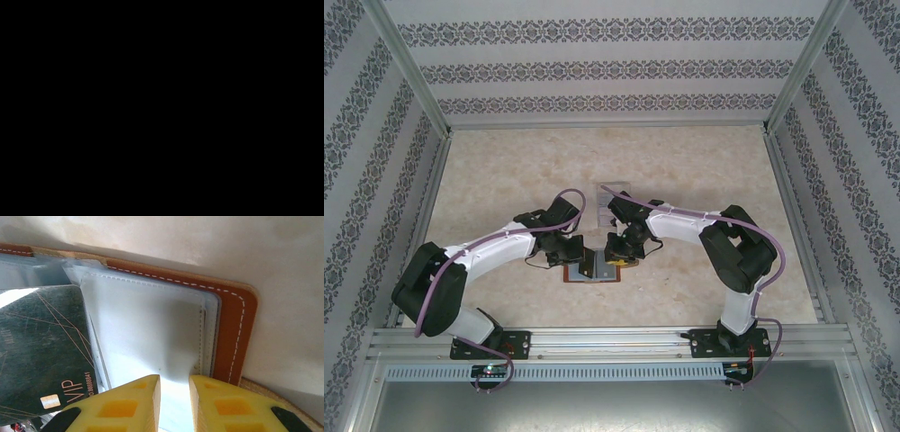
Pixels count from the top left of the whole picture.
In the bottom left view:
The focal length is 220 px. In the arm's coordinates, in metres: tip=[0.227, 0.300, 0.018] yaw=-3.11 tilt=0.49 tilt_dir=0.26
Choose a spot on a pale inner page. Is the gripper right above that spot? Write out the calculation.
Pale inner page: pixel (148, 328)
Going straight down, the gripper lands at: (180, 378)
Offset right in the image ≈ -0.014 m
Offset up in the image ≈ 0.024 m
Image right, in the arm's axes = (cos(yaw), sin(yaw)) = (cos(-3.11), sin(-3.11)) = (-1.000, -0.032)
Image up, in the arm's axes = (-sin(yaw), cos(yaw)) = (0.032, -1.000)
Move = offset right · image right + offset up · image up = -0.014 · (-1.000, -0.032) + 0.024 · (0.032, -1.000) = (0.015, -0.024) m
Target = tip + move = (0.227, 0.300) + (0.015, -0.024) = (0.242, 0.276) m
Distance to move = √(0.015² + (-0.024)²) = 0.028 m
Lined up (within 0.02 m)? 0.028 ≥ 0.02, so no
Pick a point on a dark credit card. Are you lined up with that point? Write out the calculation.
Dark credit card: pixel (38, 344)
Going straight down, the gripper lands at: (180, 378)
Offset right in the image ≈ -0.067 m
Offset up in the image ≈ 0.008 m
Image right, in the arm's axes = (cos(yaw), sin(yaw)) = (cos(-3.11), sin(-3.11)) = (-1.000, -0.032)
Image up, in the arm's axes = (-sin(yaw), cos(yaw)) = (0.032, -1.000)
Move = offset right · image right + offset up · image up = -0.067 · (-1.000, -0.032) + 0.008 · (0.032, -1.000) = (0.067, -0.006) m
Target = tip + move = (0.227, 0.300) + (0.067, -0.006) = (0.294, 0.294) m
Distance to move = √(0.067² + (-0.006)²) = 0.067 m
Lined up (within 0.02 m)? 0.067 ≥ 0.02, so no
